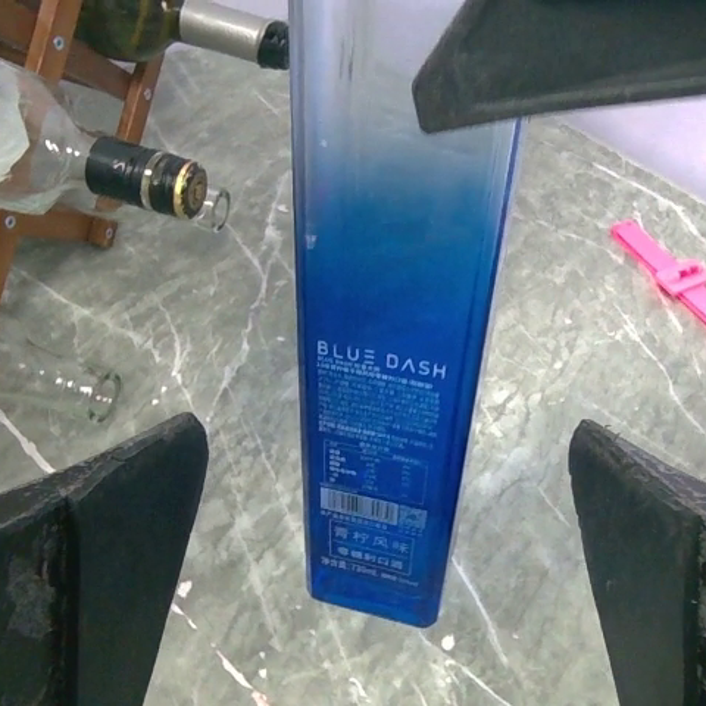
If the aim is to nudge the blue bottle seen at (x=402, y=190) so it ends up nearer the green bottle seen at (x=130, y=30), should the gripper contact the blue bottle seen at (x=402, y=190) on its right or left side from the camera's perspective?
right
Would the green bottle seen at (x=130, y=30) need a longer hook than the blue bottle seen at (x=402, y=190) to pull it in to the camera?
yes
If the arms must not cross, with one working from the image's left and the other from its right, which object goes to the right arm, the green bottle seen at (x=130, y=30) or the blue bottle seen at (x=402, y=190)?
the blue bottle
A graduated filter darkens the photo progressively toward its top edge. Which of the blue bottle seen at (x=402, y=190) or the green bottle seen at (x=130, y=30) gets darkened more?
the green bottle
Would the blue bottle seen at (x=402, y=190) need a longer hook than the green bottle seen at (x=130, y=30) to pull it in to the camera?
no
